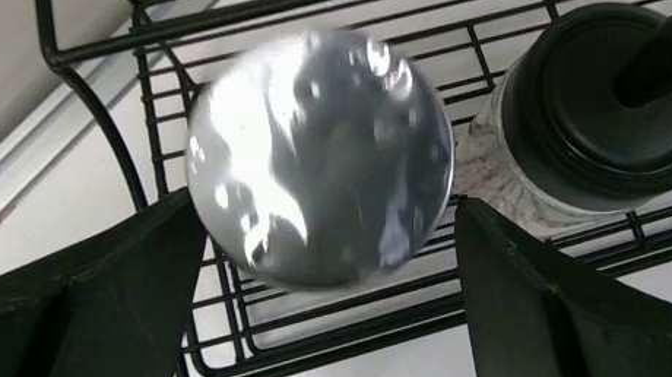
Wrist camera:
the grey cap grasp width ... 0.059 metres
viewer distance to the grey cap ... 0.124 metres
